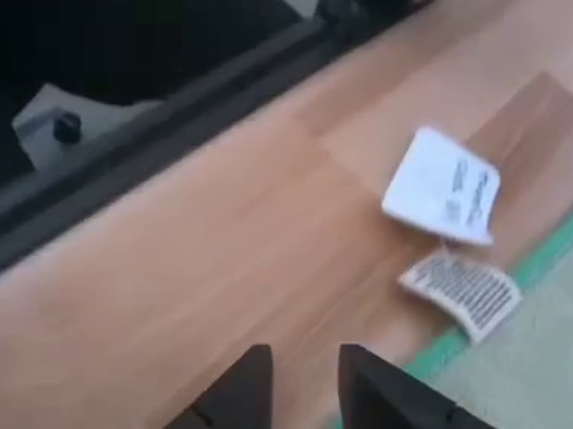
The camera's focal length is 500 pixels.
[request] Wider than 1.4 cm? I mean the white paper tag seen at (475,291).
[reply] yes
